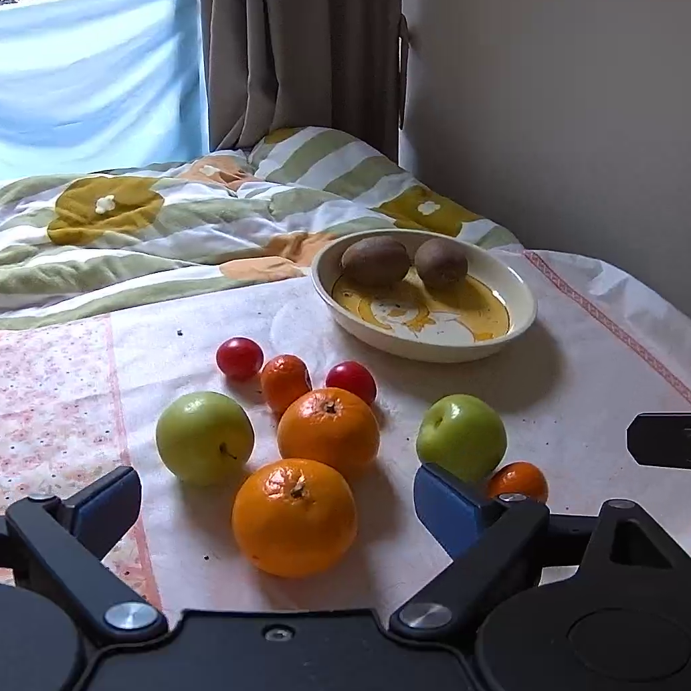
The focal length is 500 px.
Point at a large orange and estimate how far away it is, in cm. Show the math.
Location: (295, 512)
Edge pixels: (231, 518), (356, 518)
Span in pixels = 356 - 231 = 125 px
True span: about 6.0 cm
Depth = focal length * true span / span in pixels = 500 * 6.0 / 125 = 24.0 cm
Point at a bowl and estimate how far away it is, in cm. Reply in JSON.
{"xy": [470, 322], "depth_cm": 41.3}
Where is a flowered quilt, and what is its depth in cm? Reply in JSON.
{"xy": [46, 264], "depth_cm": 82.2}
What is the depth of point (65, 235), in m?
0.929
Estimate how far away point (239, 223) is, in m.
0.923
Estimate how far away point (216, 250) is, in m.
0.889
